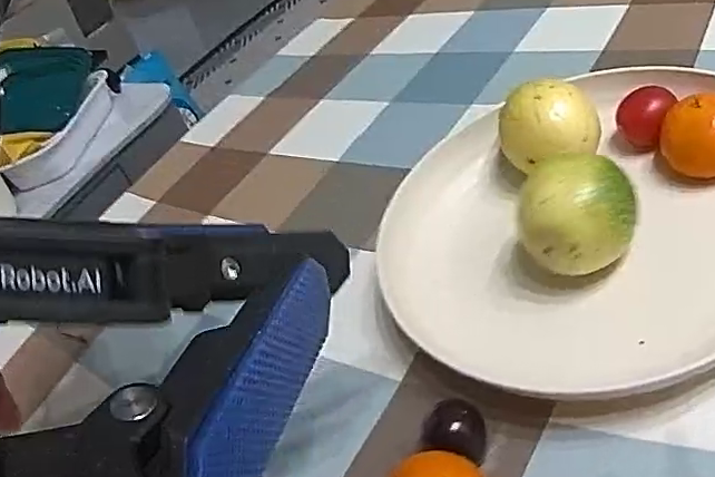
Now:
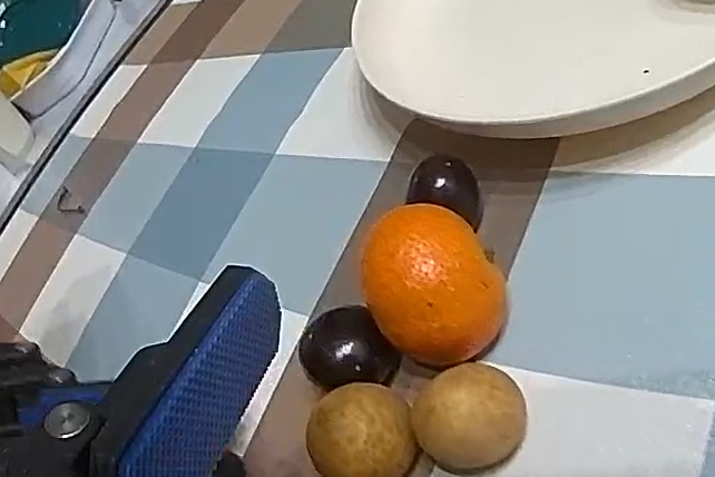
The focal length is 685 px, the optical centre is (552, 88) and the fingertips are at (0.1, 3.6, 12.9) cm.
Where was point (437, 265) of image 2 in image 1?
out of view
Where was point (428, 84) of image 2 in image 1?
[444, 329]
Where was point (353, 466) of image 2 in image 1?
out of view
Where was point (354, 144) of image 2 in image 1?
[369, 355]
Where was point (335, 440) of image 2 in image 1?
out of view
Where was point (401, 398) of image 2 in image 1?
out of view
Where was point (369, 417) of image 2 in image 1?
out of view
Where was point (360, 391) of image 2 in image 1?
out of view
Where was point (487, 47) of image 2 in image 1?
[498, 300]
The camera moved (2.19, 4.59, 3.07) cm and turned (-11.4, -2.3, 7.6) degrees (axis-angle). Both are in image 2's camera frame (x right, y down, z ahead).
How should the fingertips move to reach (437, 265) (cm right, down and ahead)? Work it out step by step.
Same point in image 1: out of view, so can't triangulate
Depth by eye ≈ 16.2 cm
Right of the camera = (x - centre x) × depth / focal length = (437 - 552) × 16.2 / 685 = -2.7 cm
Down from the camera = (y - centre y) × depth / focal length = (265 - 88) × 16.2 / 685 = 4.2 cm
Offset = (right, down, depth) - fingertips = (-2.7, 4.2, 16.2) - (0.1, 3.6, 12.9) = (-2.8, 0.6, 3.3) cm
Is that point where the fingertips would close? no
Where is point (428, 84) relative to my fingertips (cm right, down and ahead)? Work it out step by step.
Same point in image 1: (444, 329)
Lens distortion: too large to triangulate
Depth by eye ≈ 25.6 cm
Right of the camera = (x - centre x) × depth / focal length = (428 - 552) × 25.6 / 685 = -4.6 cm
Down from the camera = (y - centre y) × depth / focal length = (84 - 88) × 25.6 / 685 = -0.1 cm
Offset = (right, down, depth) - fingertips = (-4.6, -0.1, 25.6) - (0.1, 3.6, 12.9) = (-4.7, -3.7, 12.7) cm
Is that point where the fingertips would close? no
